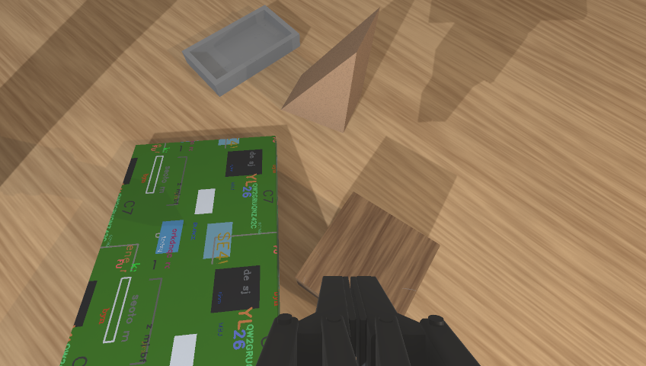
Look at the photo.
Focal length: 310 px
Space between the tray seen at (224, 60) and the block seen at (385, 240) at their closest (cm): 18 cm
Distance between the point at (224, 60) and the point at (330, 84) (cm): 15 cm
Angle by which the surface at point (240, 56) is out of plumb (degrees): 90°
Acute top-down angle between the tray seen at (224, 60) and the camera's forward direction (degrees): 44°
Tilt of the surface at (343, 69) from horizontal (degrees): 90°
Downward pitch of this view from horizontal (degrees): 66°
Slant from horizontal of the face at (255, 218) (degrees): 12°
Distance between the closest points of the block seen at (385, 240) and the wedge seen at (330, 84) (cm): 9 cm
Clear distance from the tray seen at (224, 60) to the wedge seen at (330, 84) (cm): 3 cm
